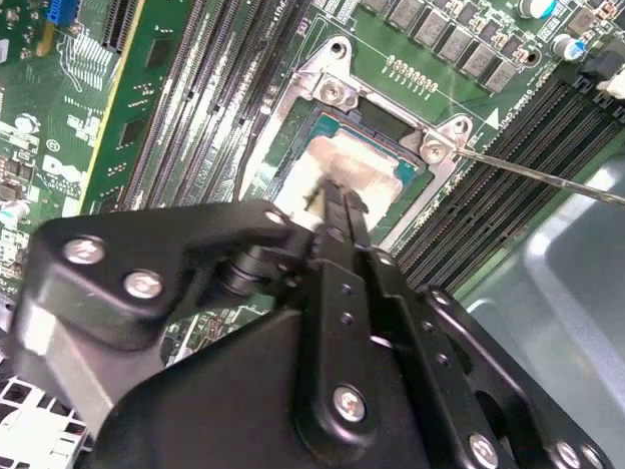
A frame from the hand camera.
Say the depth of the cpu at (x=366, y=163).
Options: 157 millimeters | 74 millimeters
157 millimeters

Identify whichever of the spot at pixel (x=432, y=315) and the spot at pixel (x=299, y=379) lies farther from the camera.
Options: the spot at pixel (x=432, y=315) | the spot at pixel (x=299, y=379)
the spot at pixel (x=432, y=315)

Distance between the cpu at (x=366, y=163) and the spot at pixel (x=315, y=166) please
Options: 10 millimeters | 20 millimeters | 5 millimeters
20 millimeters

